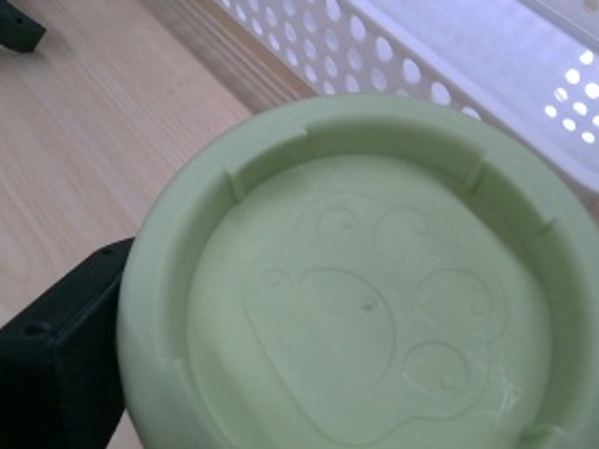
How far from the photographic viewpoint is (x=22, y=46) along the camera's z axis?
242mm

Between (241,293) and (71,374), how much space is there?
1.06 inches

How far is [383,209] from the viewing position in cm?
8.3

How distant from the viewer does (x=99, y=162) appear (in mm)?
220

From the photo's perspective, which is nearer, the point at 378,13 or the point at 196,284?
the point at 196,284

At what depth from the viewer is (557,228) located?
2.96 inches

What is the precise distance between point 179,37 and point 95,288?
222 millimetres

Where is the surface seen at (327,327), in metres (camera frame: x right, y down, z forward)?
(0.005, 0.017, 0.075)

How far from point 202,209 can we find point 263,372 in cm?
2.8

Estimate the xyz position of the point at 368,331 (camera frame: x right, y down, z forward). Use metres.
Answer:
(0.011, 0.017, 0.075)

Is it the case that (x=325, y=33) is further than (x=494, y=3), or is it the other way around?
(x=494, y=3)

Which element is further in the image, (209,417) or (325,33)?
(325,33)

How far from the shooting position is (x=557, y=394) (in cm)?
6.8

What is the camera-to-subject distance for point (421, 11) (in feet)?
0.884

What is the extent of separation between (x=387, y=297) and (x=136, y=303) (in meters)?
0.040

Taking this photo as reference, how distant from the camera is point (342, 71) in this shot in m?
0.201

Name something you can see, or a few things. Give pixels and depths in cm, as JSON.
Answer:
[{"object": "pale green round dish", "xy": [374, 299], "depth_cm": 7.7}]

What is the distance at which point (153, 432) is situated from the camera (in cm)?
6.3
